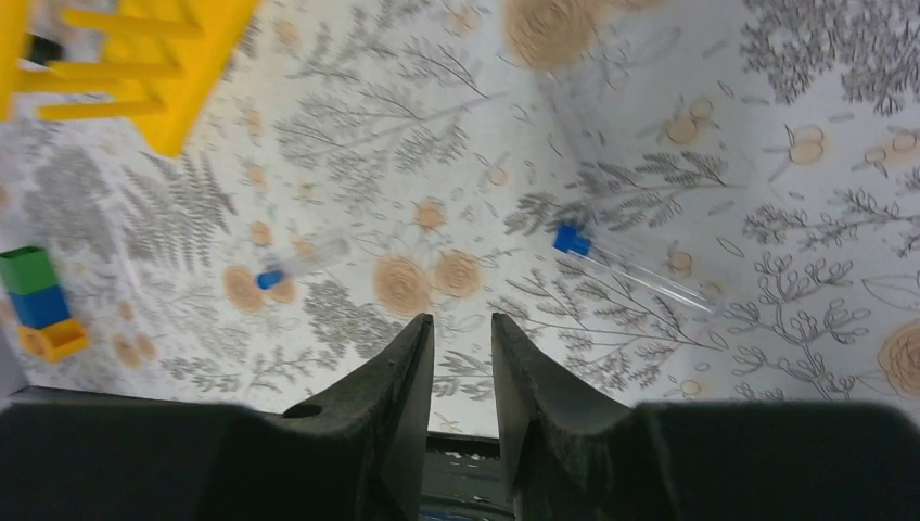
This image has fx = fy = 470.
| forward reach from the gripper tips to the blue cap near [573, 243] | 2.9 in |
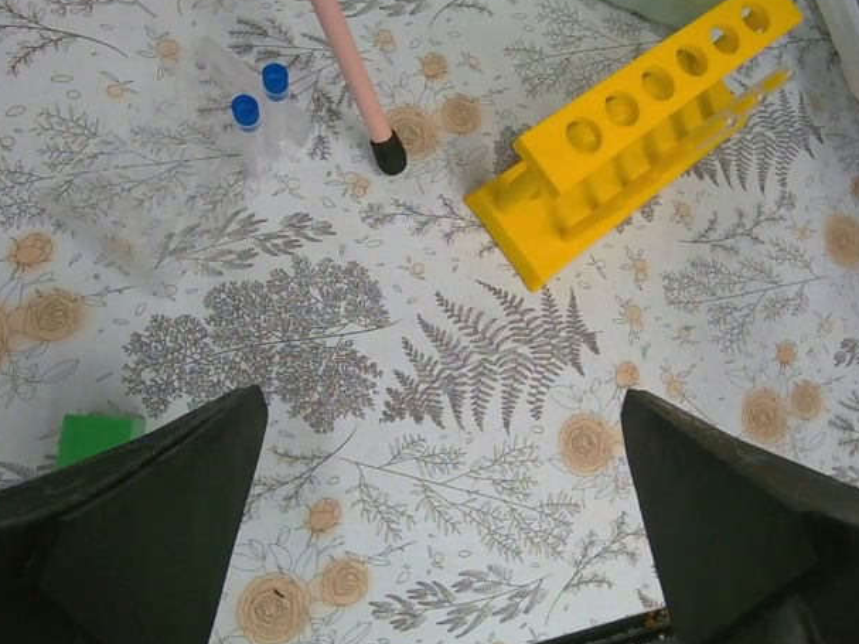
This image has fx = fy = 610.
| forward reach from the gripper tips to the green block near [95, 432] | 2.7 in |
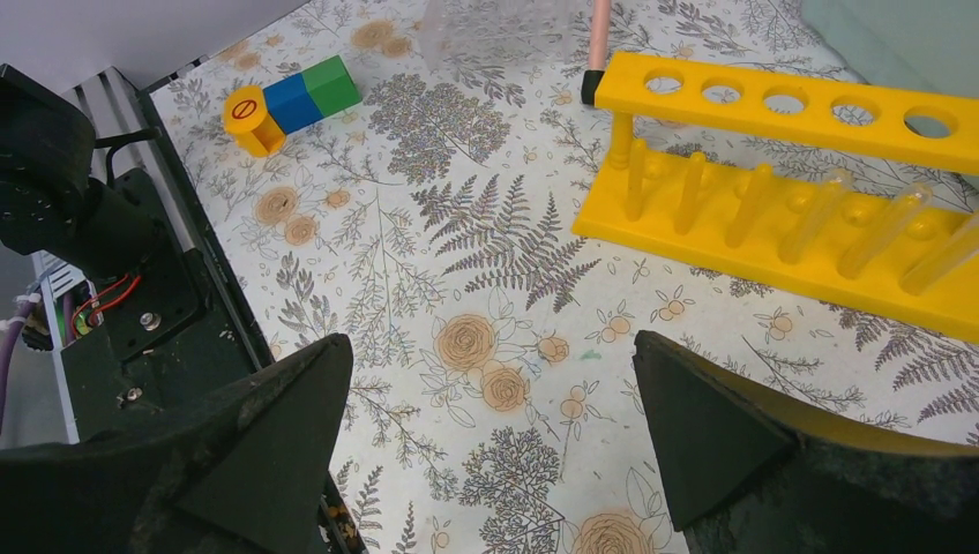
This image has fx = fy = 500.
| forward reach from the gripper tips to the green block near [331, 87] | 13.1 in |
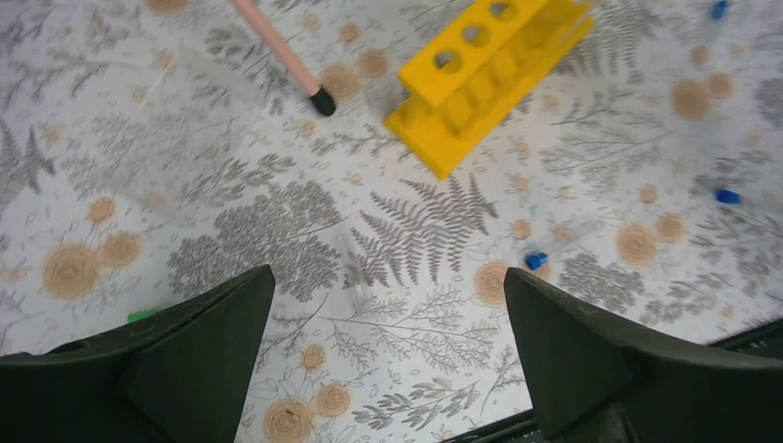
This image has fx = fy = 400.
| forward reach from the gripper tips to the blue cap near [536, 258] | 5.0 in |
